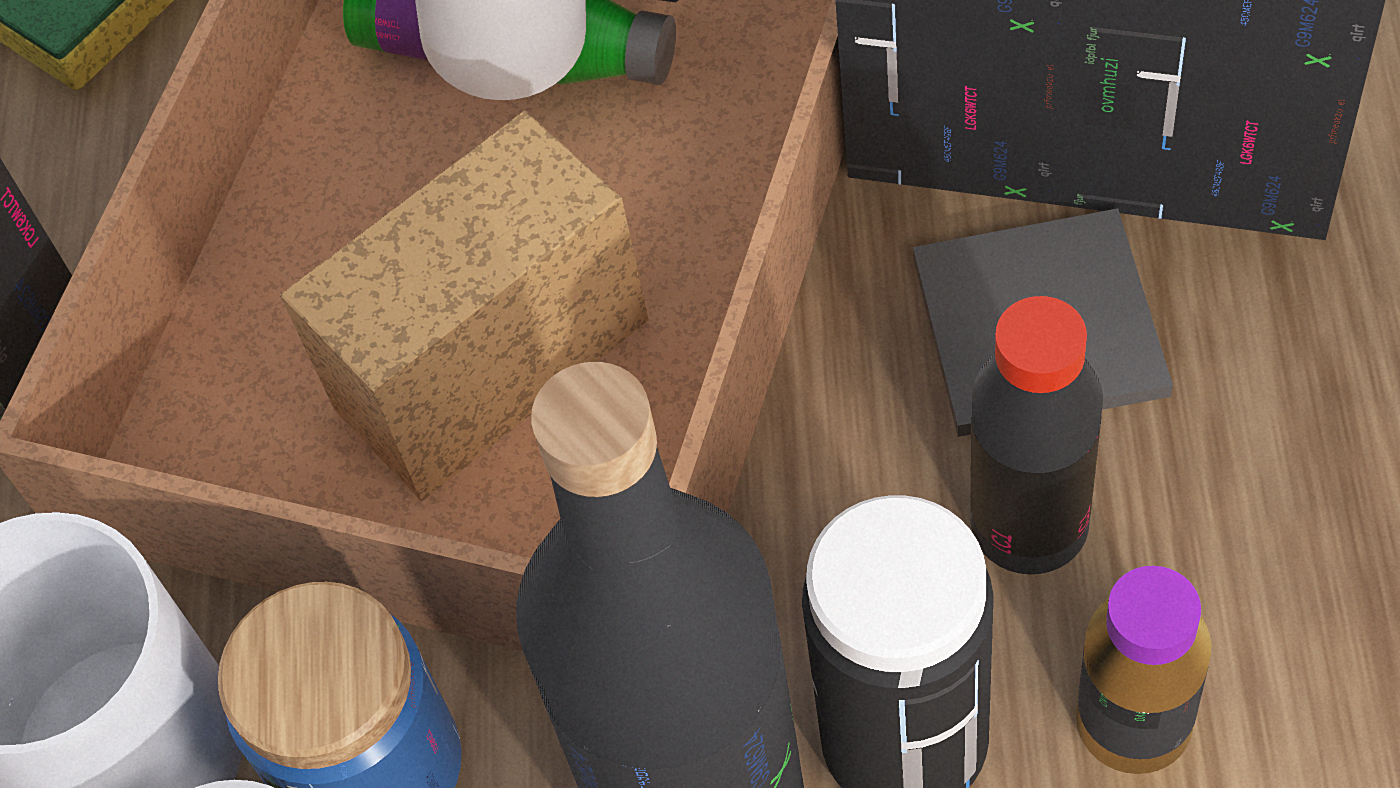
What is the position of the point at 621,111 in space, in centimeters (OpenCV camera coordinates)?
(-3.4, -12.2, 100.1)

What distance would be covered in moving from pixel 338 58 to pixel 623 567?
0.473 meters

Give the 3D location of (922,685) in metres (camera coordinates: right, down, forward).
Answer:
(0.070, 0.092, 0.727)

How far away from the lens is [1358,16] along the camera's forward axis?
0.817 m

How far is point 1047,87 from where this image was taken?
89.1 centimetres

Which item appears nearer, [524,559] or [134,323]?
[524,559]

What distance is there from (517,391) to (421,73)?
18.7cm

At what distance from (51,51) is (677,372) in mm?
321

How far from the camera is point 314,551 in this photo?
854 mm

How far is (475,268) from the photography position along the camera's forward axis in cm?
85.9

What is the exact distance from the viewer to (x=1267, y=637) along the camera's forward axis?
2.807 feet

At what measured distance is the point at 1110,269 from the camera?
93.0cm

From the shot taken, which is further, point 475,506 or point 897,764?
point 475,506

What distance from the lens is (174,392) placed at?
951 mm

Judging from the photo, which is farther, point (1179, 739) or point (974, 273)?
point (974, 273)

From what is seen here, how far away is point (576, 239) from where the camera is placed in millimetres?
867

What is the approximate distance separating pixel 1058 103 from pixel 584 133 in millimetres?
213
